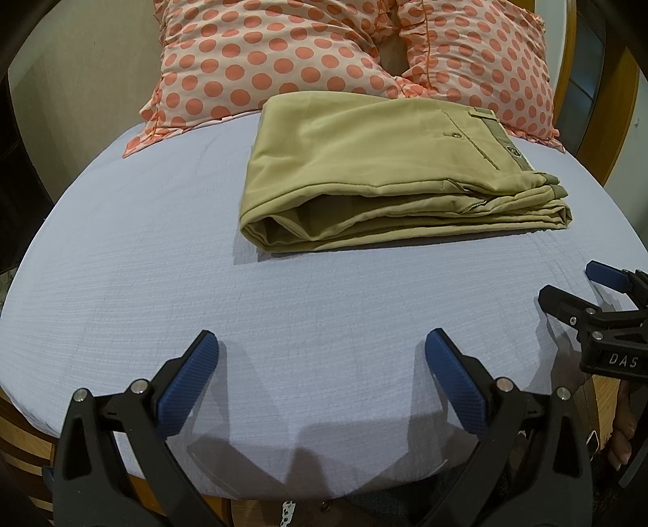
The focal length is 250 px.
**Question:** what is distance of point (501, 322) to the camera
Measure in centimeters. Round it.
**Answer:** approximately 12 centimeters

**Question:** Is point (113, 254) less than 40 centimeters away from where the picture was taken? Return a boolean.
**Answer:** true

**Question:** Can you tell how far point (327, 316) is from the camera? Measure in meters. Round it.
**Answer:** approximately 0.13 meters

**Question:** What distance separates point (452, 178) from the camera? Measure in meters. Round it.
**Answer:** approximately 0.14 meters

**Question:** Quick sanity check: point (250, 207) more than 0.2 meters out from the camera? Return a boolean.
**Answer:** false

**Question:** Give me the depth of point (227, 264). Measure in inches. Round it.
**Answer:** approximately 6 inches

